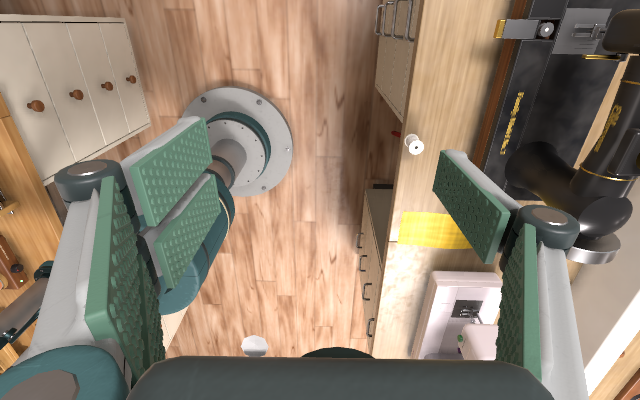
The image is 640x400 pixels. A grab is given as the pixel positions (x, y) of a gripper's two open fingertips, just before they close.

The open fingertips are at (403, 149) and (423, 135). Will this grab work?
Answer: Yes

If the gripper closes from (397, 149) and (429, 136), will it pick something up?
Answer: Yes

